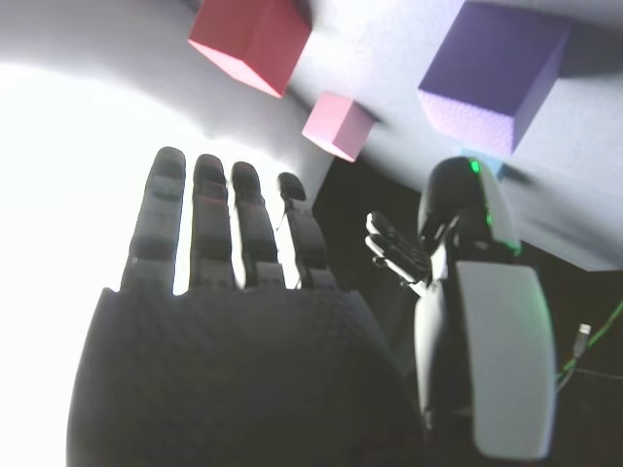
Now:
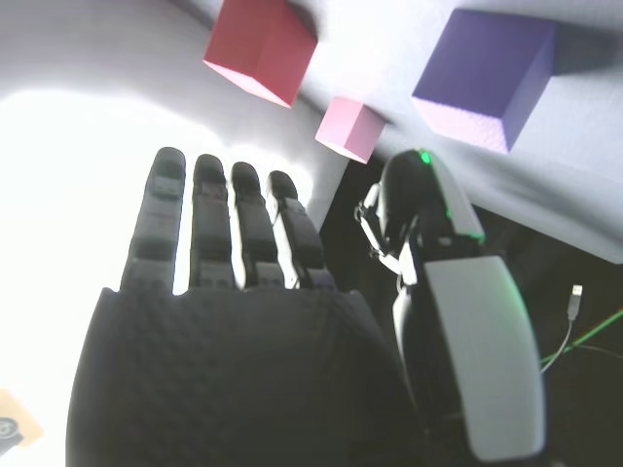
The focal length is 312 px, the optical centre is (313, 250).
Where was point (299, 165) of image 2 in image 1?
[283, 162]
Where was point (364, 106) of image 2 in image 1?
[354, 102]
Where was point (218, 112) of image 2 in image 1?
[201, 100]
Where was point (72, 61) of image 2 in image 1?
[42, 33]
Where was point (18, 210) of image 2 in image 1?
out of view
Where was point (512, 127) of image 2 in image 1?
[520, 129]
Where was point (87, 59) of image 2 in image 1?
[59, 33]
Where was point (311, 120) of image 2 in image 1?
[297, 115]
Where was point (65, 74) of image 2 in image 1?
[34, 47]
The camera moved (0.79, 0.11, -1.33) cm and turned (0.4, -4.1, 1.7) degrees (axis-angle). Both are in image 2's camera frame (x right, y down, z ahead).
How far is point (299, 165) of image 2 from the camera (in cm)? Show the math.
Match in image 1: (283, 162)
Lens distortion: small
With the camera's turn undone = (283, 162) rotated by (-0.4, 4.1, -1.7) degrees = (303, 165)
Disparity in x = 303 - 299 = 4 px, too small to triangulate
Estimated depth ≈ 61.9 cm
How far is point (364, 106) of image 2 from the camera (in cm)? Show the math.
Match in image 1: (354, 102)
Lens distortion: small
With the camera's turn undone = (354, 102) rotated by (-0.4, 4.1, -1.7) degrees = (372, 101)
Disparity in x = 372 - 364 = 8 px, too small to triangulate
Estimated depth ≈ 39.9 cm
